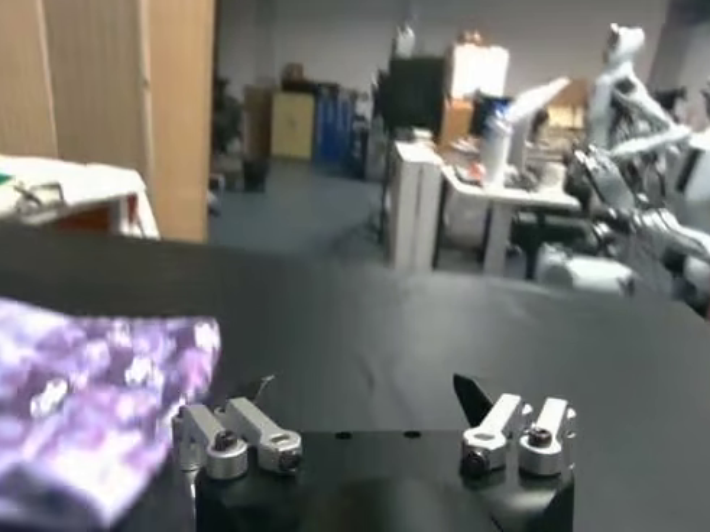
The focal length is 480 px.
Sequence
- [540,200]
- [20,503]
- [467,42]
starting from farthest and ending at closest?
[467,42], [540,200], [20,503]

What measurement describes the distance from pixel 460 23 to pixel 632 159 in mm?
4868

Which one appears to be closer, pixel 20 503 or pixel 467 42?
pixel 20 503

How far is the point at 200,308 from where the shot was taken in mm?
527

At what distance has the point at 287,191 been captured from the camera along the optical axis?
17.010ft

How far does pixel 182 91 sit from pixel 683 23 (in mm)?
6870

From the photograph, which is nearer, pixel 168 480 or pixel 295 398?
pixel 168 480

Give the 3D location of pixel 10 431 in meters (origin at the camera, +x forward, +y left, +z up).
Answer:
(0.285, 0.213, -0.102)

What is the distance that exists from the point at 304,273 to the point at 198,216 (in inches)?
93.39

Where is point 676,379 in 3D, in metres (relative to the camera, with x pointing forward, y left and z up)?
(0.467, -0.314, -0.111)

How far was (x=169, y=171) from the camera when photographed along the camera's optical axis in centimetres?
240.0

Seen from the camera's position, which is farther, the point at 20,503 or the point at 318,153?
the point at 318,153

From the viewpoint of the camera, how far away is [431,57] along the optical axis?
207.4 centimetres

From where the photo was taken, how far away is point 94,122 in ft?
7.186

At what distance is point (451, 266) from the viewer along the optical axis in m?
3.254

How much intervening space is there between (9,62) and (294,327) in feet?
7.707

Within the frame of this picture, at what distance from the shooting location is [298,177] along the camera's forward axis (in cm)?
601.8

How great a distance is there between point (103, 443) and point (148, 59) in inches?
86.76

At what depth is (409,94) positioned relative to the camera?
218.4 centimetres

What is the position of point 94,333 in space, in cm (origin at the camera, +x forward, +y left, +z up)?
(38.3, 21.4, -5.5)

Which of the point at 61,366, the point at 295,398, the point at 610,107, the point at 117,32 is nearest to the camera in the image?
the point at 61,366

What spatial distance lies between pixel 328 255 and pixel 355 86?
4.522m

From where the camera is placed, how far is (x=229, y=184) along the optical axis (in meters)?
5.138
